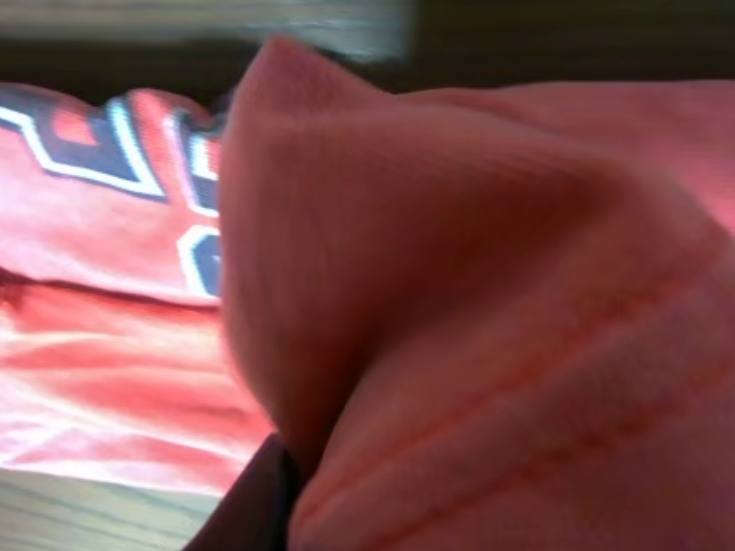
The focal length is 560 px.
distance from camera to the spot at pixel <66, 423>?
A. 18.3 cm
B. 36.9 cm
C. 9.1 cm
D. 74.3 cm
A. 18.3 cm
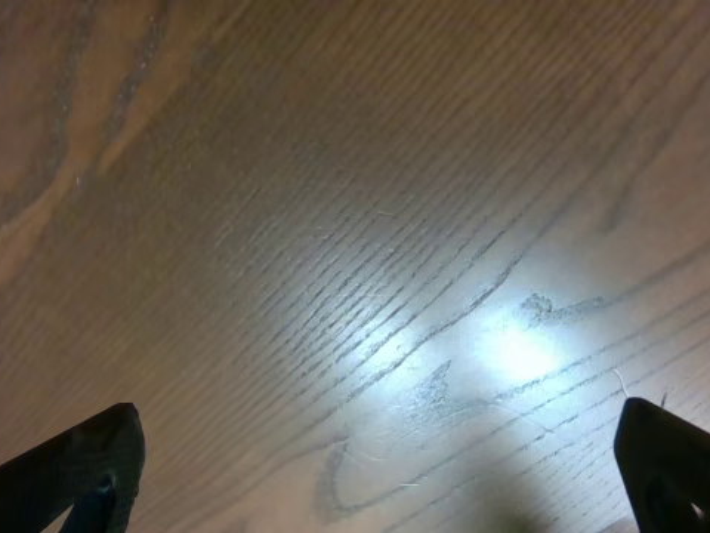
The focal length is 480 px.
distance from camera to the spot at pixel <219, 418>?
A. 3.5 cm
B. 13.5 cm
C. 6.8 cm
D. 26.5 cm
D. 26.5 cm
